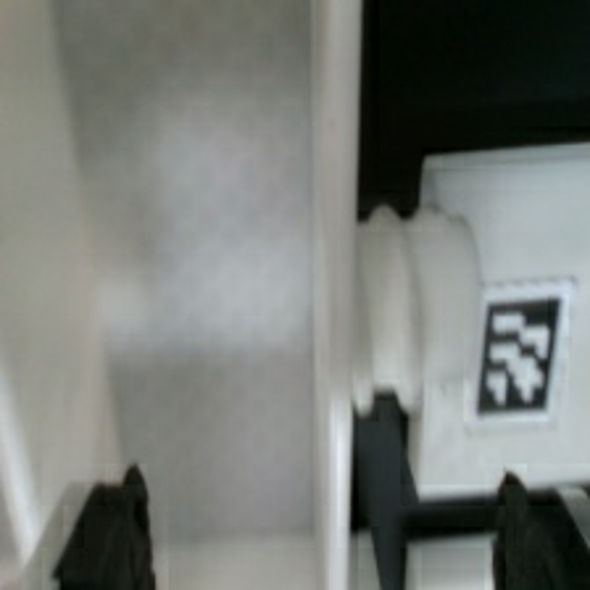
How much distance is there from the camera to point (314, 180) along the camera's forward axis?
0.353 feet

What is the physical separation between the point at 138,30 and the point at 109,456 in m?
0.066

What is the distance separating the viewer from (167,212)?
108mm

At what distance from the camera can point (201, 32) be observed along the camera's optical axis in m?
0.098

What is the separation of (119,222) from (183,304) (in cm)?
2.0

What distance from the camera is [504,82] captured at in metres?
0.105

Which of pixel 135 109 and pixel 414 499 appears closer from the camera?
pixel 135 109

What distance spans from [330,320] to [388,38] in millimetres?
51

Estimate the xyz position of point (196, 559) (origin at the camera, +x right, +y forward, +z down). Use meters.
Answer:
(-0.033, 0.134, 0.049)

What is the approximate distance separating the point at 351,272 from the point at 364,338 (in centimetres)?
1.4

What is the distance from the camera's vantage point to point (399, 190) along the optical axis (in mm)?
110

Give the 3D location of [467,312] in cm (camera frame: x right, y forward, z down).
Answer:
(3.1, 7.8, 0.2)

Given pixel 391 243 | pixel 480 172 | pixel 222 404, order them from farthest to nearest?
pixel 222 404 → pixel 480 172 → pixel 391 243

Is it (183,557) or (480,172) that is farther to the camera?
(183,557)

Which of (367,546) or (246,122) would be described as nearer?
(246,122)

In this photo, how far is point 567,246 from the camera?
0.105 m

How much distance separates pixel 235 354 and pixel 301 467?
30mm

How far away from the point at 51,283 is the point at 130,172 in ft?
0.079

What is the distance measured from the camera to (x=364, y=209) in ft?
0.363

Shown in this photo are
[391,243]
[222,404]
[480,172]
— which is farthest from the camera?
[222,404]

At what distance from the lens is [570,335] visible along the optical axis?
0.362 ft

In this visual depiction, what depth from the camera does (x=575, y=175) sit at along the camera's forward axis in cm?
10.1

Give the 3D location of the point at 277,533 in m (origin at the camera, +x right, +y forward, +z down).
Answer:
(-0.007, 0.134, 0.044)
